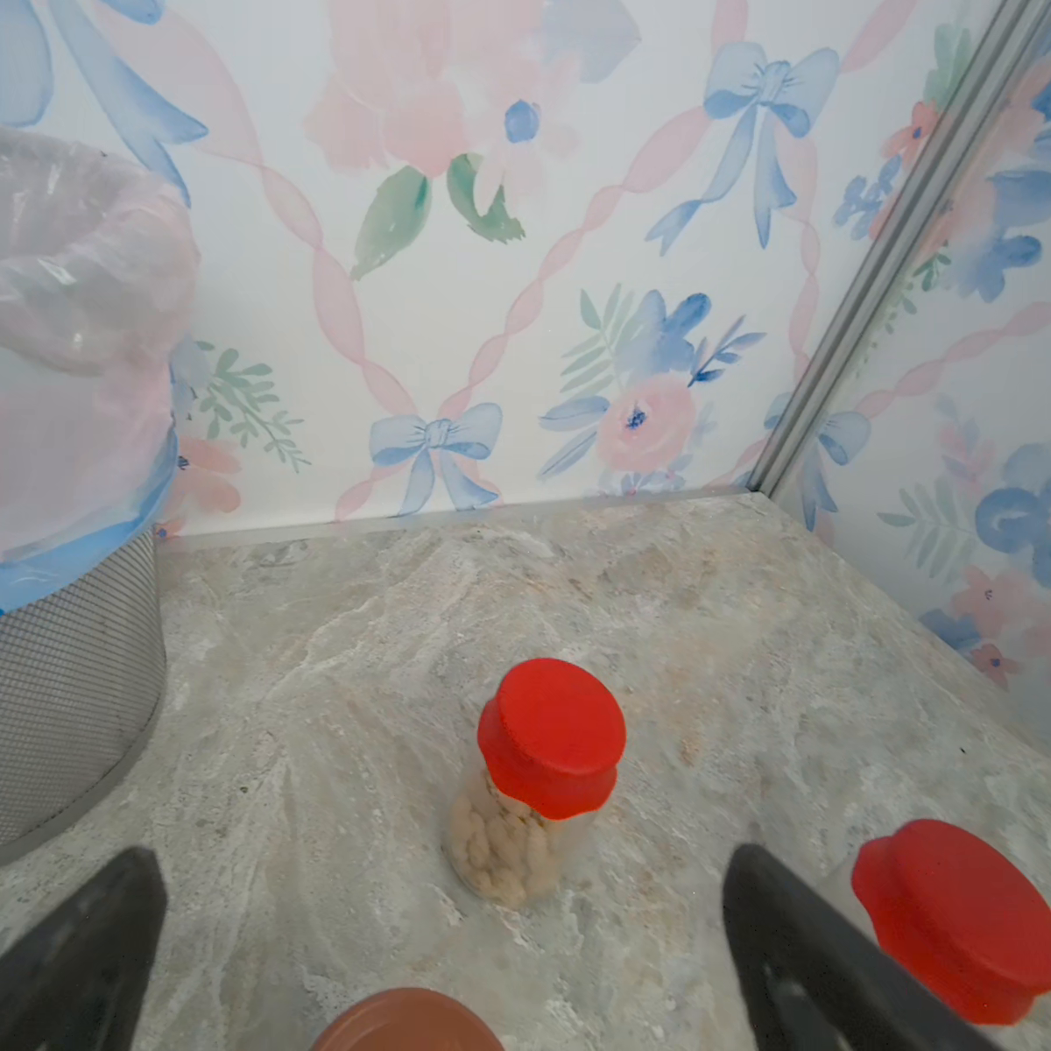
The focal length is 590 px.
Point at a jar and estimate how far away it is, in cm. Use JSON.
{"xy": [536, 790], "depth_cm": 26.8}
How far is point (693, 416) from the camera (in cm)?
71.2
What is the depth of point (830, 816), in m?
0.418
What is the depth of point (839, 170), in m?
0.587
